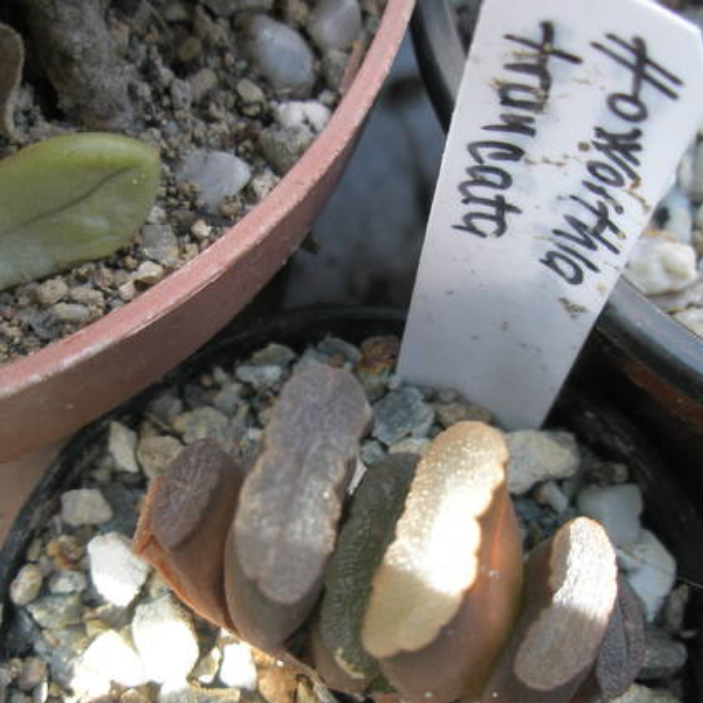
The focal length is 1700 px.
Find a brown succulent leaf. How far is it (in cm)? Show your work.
Position in the image: (295, 503)
Edge pixels: (252, 642), (331, 368)
Size in pixels = √((331 − 252)² + (642 − 368)²) = 285 px
Real size ≈ 2.1 cm
Depth = focal length × real size ÷ size in pixels = 1700 × 2.1 ÷ 285 = 12.5 cm
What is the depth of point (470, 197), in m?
0.150
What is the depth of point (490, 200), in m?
0.149
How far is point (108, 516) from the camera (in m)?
0.167
